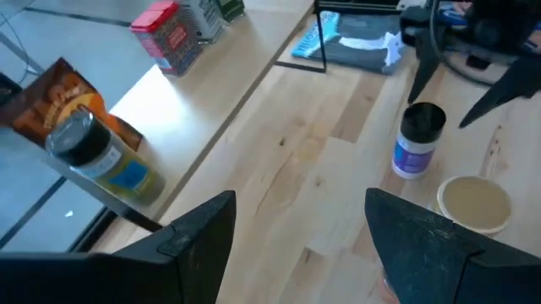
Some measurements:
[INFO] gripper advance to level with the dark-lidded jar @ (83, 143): 104 millimetres.
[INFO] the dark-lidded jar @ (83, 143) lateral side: Left.
